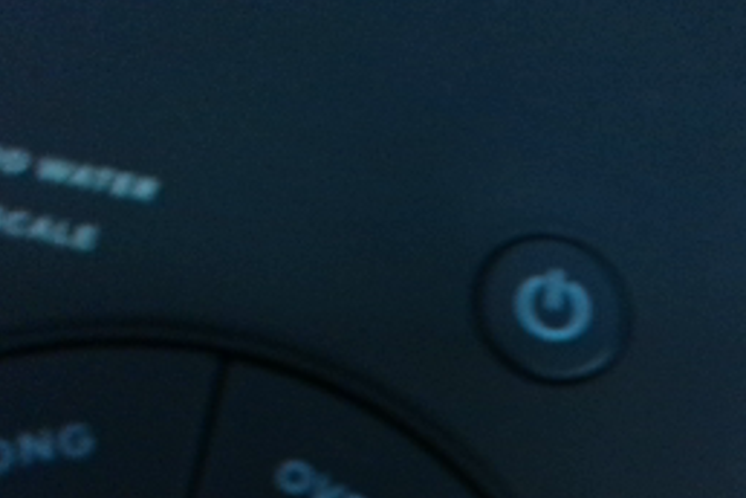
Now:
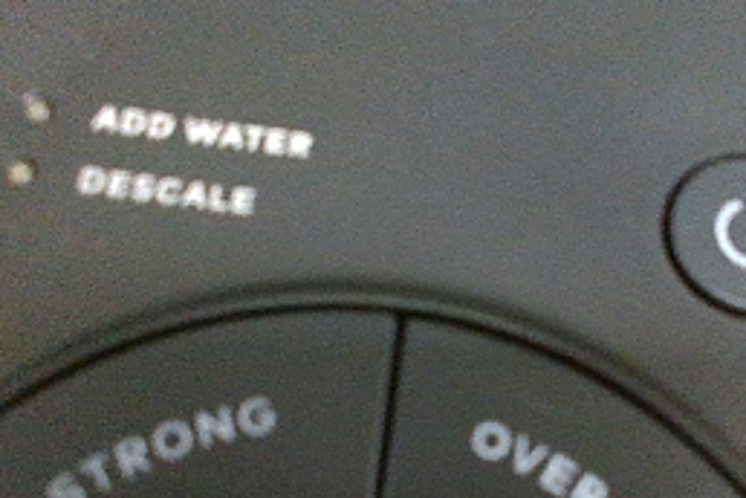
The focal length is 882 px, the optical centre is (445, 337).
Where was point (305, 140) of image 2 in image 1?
[150, 186]
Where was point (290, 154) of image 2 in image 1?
[135, 198]
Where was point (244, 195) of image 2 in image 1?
[88, 232]
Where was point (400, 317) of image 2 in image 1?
[223, 358]
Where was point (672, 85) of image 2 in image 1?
[495, 167]
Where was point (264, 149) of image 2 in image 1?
[111, 191]
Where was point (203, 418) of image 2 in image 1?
[26, 439]
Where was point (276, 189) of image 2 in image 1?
[119, 230]
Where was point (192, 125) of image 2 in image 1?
[45, 164]
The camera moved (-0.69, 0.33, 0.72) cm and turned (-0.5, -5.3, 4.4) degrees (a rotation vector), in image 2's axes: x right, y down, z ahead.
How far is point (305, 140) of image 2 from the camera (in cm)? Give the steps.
In image 1: (150, 186)
Lens distortion: small
With the camera's turn undone = (150, 186) rotated by (0.5, 5.3, -4.4) degrees = (227, 202)
Disparity in x = 227 − 305 = -78 px
Pixels from centre = 227 − 445 = -218 px
Depth = (focal length × move right − pixels from centre × move ahead) ÷ disparity = (882 × (-0.69) − (-218) × 0.72) ÷ (-78) = (-608.58 − (-156.96)) ÷ (-78) = -451.62 ÷ (-78) = 5.8 cm
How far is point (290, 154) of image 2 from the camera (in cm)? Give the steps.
In image 1: (135, 198)
Lens distortion: small
With the camera's turn undone = (135, 198) rotated by (0.5, 5.3, -4.4) degrees = (214, 215)
Disparity in x = 214 − 290 = -76 px
Pixels from centre = 214 − 445 = -231 px
Depth = (focal length × move right − pixels from centre × move ahead) ÷ disparity = (882 × (-0.69) − (-231) × 0.72) ÷ (-76) = (-608.58 − (-166.32)) ÷ (-76) = -442.26 ÷ (-76) = 5.8 cm
